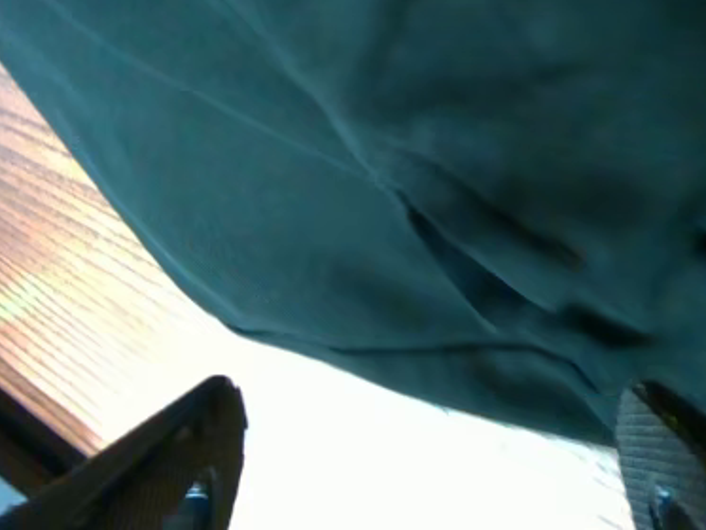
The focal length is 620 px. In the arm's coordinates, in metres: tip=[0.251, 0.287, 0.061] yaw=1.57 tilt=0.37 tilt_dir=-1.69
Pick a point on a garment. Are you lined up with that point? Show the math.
Garment: at (551, 122)
Going straight down, the gripper lands at: (530, 229)
Offset right in the picture: about 0.007 m
Offset up in the picture: about 0.034 m
Picture right, in the arm's axes = (cos(yaw), sin(yaw)) = (cos(1.57), sin(1.57)) = (0.001, 1.000)
Picture up, in the arm's axes = (-sin(yaw), cos(yaw)) = (-1.000, 0.001)
Move = offset right * picture right + offset up * picture up = 0.007 * (0.001, 1.000) + 0.034 * (-1.000, 0.001) = (-0.034, 0.007) m
Goal = tip + move = (0.251, 0.287) + (-0.034, 0.007) = (0.217, 0.294) m
Distance to move = sqrt((-0.034)^2 + 0.007^2) = 0.035 m
Lined up (within 0.02 m)? 0.035 >= 0.02, so no
